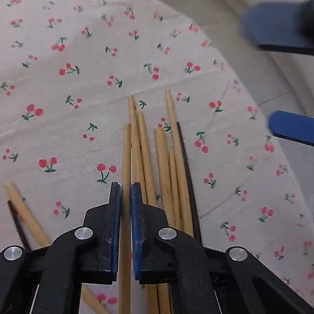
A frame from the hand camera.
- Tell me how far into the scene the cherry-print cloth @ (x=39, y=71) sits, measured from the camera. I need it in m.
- 0.162 m
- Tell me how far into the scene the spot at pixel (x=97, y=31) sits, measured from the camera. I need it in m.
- 0.185 m
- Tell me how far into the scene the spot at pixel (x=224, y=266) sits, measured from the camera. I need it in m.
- 0.068 m
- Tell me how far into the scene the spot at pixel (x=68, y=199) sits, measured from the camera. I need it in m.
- 0.151 m
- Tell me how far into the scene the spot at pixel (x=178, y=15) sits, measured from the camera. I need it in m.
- 0.230 m
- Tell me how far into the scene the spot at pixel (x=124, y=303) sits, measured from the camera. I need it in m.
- 0.132 m
